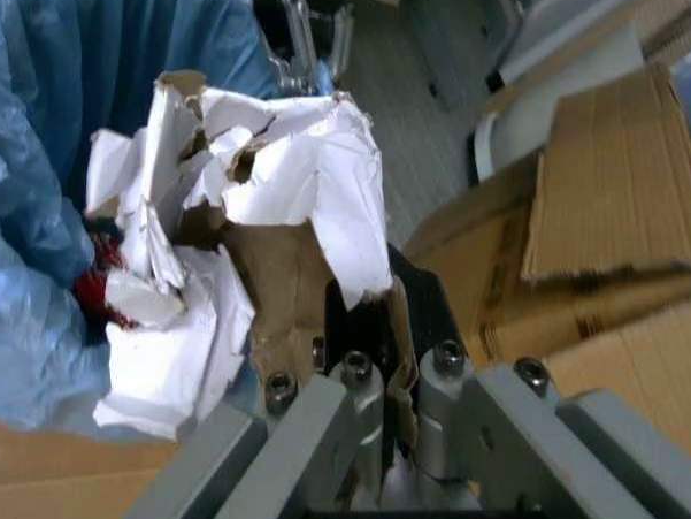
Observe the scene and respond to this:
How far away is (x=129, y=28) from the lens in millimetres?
247

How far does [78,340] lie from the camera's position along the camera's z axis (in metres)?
0.177

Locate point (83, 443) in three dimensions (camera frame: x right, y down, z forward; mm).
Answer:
(-304, 160, 420)

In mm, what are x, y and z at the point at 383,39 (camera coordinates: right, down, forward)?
(108, -470, 1069)

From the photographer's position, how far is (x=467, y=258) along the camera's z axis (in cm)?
65.5

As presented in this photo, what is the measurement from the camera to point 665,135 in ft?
1.631

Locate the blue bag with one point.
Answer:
(40, 157)

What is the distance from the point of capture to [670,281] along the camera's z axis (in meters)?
0.366

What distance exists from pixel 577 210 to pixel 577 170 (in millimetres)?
85

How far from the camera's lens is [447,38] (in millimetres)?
1364

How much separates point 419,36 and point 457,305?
881 mm

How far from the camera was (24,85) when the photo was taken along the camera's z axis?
0.649 ft

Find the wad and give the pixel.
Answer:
(260,235)

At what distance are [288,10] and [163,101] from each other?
0.145 meters

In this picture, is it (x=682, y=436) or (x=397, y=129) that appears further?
(x=397, y=129)

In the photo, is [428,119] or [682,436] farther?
[428,119]

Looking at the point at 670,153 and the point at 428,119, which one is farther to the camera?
the point at 428,119

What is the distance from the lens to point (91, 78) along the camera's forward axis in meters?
0.243

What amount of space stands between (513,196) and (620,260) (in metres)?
0.326
